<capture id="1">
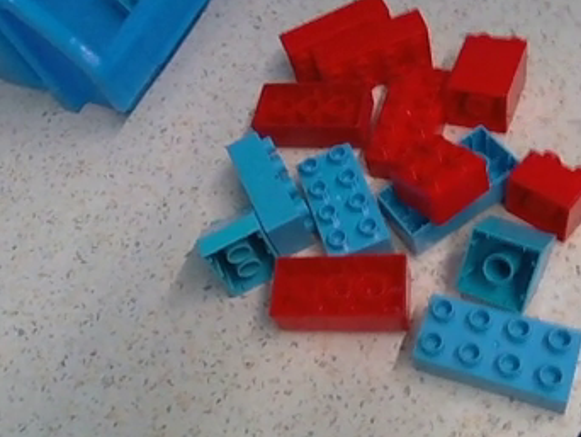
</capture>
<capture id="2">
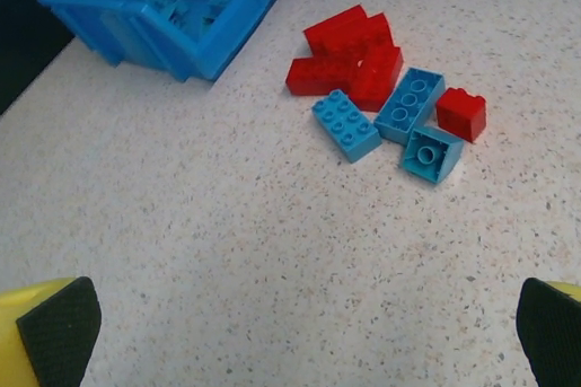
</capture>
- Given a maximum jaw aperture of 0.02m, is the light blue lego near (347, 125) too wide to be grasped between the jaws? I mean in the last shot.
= yes
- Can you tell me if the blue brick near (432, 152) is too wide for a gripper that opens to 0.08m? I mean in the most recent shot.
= no
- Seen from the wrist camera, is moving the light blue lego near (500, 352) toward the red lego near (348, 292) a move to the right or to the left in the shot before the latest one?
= left
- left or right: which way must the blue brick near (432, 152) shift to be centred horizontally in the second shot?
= left
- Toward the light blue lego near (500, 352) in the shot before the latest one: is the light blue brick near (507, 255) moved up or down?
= down
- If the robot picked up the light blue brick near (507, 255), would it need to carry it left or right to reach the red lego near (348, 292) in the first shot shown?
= left
